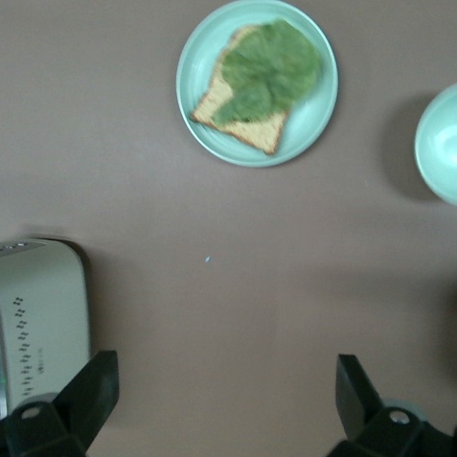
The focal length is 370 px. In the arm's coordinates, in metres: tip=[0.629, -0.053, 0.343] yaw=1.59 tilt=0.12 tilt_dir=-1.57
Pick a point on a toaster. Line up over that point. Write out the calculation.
Toaster: at (19, 317)
Going straight down, the gripper lands at: (274, 257)
Gap right in the picture ≈ -0.269 m
Gap up in the picture ≈ -0.044 m
Picture right, in the arm's axes = (cos(yaw), sin(yaw)) = (cos(1.59), sin(1.59)) = (-0.019, 1.000)
Picture up, in the arm's axes = (-sin(yaw), cos(yaw)) = (-1.000, -0.019)
Move = gap right · picture right + gap up · picture up = -0.269 · (-0.019, 1.000) + (-0.044) · (-1.000, -0.019) = (0.049, -0.268) m
Target = tip + move = (0.629, -0.053) + (0.049, -0.268) = (0.678, -0.321) m
Distance to move = √(0.049² + (-0.268)²) = 0.272 m
Already lined up (within 0.02 m)? 0.272 ≥ 0.02, so no
